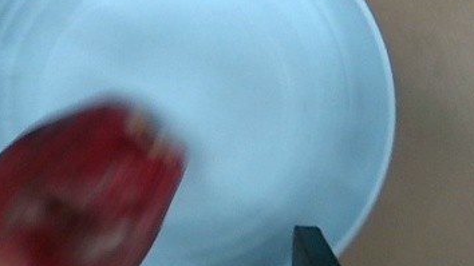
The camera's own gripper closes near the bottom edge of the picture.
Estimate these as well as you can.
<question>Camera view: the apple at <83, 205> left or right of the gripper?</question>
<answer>From the hand's current position, the apple at <83, 205> is to the left.</answer>
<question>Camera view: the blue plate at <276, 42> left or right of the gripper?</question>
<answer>From the hand's current position, the blue plate at <276, 42> is to the right.</answer>
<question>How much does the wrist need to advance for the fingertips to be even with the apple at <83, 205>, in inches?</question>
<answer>The approach depth from the fingertips to the apple at <83, 205> is about 0.8 inches.</answer>
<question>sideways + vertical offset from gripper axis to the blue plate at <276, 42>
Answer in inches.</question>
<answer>The sideways and vertical offset from the gripper's axis to the blue plate at <276, 42> is 2.2 inches to the right and 2.5 inches up.</answer>
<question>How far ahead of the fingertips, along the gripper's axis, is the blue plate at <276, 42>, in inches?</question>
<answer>To be level with the blue plate at <276, 42>, the gripper must still advance 3.0 inches.</answer>
